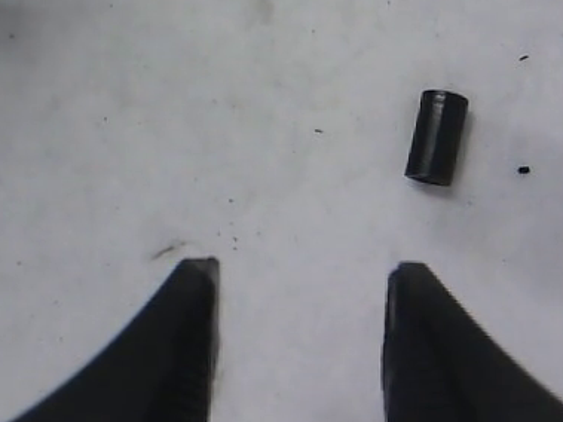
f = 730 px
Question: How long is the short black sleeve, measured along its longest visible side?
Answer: approximately 36 millimeters

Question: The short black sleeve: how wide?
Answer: approximately 18 millimeters

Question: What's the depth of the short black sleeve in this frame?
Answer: approximately 276 millimeters

